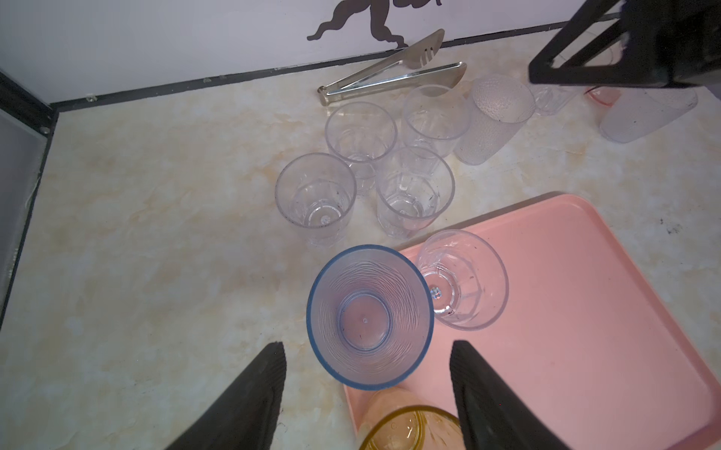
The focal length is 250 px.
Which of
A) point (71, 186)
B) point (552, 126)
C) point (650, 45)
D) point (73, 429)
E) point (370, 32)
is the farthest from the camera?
point (370, 32)

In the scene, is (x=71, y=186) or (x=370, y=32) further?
(x=370, y=32)

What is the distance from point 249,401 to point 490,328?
295 mm

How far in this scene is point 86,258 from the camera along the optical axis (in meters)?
0.312

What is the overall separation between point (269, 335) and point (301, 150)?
0.793 feet

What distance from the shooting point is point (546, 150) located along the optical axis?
0.397m

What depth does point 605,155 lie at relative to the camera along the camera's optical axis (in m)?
0.396

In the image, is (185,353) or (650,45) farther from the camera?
(185,353)

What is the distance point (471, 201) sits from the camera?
0.359 m

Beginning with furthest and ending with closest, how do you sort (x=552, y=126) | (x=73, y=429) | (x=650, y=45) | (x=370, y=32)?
(x=370, y=32) → (x=552, y=126) → (x=73, y=429) → (x=650, y=45)

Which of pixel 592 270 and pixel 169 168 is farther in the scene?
pixel 169 168

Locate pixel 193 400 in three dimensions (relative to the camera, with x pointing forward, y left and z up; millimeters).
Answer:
(259, 176, -180)

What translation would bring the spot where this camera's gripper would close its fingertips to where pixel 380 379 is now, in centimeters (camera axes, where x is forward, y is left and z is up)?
(5.9, -1.1, -4.3)

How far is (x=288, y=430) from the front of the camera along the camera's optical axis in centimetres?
25.2

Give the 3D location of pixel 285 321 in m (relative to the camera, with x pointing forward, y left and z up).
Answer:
(0.291, 0.092, -0.116)

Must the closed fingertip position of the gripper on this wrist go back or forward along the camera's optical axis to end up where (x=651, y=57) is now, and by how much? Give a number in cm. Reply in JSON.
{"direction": "forward", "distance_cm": 3.5}

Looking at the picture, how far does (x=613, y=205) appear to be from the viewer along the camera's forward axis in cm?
36.2

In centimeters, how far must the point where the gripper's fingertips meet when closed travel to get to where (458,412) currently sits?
3.8

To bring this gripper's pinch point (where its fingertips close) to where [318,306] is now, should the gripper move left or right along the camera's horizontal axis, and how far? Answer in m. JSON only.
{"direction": "left", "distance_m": 0.030}

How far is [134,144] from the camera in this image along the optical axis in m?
0.379

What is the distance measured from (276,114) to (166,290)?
276mm

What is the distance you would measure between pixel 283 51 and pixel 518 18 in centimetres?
48.8

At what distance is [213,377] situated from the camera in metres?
0.267

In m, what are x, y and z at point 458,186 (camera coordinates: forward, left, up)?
(0.368, -0.137, 0.038)

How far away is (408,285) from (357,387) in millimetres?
69

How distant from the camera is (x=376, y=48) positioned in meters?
0.496

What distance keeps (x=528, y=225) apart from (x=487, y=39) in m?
0.398
